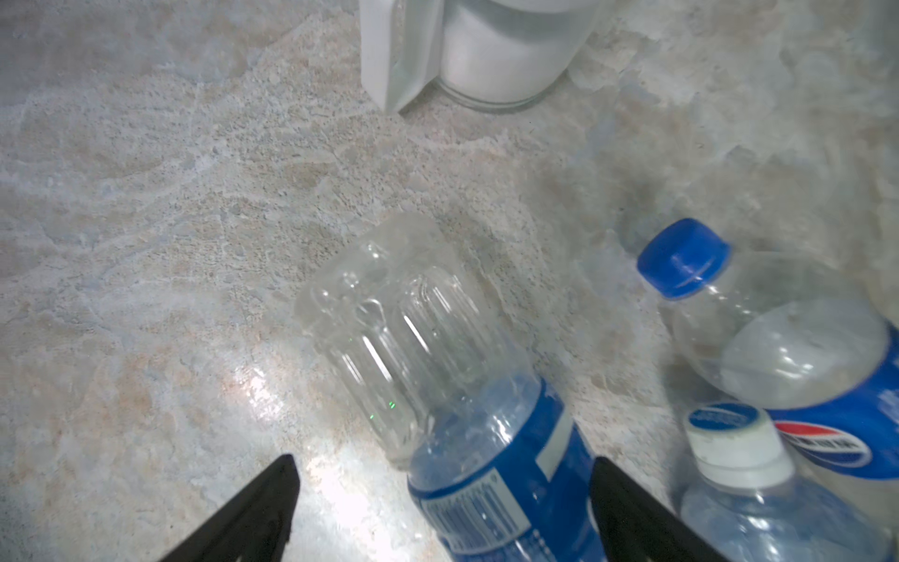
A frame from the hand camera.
If a person nudged the blue label at (x=513, y=513) into line with the gripper, toward which side of the image would they nudge it?

Left

if the gripper stays where it is, does the blue-labelled bottle at (x=472, y=424) have to go left to line up with it? Answer yes or no.

Yes

can you tell me if the blue label at (x=513, y=513) is down or up from the blue-labelled bottle at (x=472, y=424) in the picture?

Down

